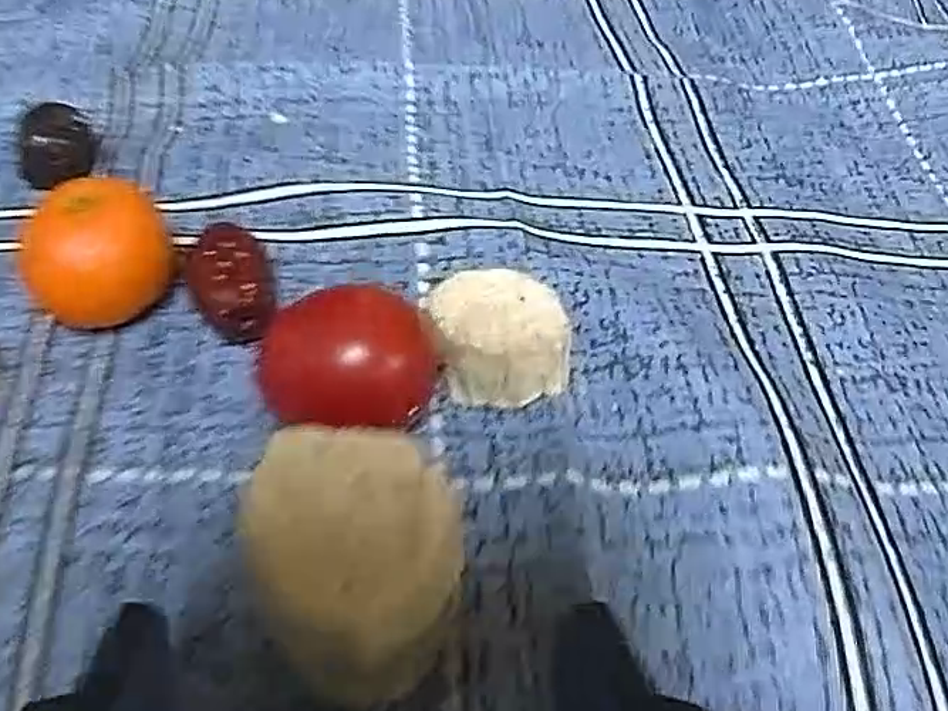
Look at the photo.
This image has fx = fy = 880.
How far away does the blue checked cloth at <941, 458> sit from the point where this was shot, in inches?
5.7in
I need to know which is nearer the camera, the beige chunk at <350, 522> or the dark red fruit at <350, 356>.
The beige chunk
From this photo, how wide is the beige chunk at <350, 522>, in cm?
2.8cm
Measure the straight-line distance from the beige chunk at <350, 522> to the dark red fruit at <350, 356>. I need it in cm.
3.9cm
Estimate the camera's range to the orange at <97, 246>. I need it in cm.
16.8cm
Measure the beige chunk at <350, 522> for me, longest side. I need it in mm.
40mm
